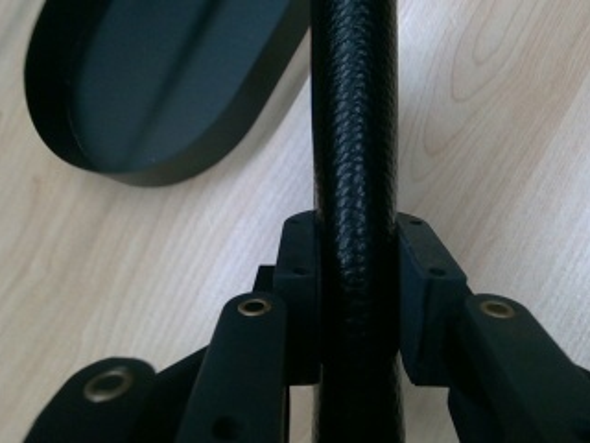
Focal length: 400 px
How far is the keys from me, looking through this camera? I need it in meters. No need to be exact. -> not in this picture
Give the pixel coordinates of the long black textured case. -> 353,167
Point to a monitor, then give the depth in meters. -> not in frame
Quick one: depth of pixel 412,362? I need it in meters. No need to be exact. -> 0.08
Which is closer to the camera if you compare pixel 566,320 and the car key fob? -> no car key fob in view
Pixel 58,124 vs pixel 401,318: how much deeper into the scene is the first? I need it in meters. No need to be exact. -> 0.17
